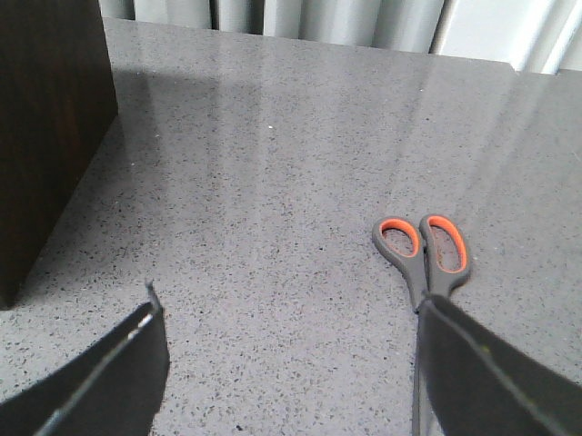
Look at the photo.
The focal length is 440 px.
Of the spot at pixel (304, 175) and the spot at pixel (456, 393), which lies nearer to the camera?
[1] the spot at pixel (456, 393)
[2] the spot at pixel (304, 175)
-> 1
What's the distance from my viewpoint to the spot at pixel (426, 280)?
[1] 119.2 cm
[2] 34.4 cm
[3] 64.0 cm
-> 2
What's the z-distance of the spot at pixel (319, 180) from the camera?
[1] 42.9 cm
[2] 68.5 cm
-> 1
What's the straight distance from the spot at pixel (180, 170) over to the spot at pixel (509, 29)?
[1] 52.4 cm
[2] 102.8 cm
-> 1
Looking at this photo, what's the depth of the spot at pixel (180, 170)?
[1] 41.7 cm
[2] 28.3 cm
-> 1
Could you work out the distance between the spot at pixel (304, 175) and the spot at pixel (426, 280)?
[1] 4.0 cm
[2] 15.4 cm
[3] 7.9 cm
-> 2
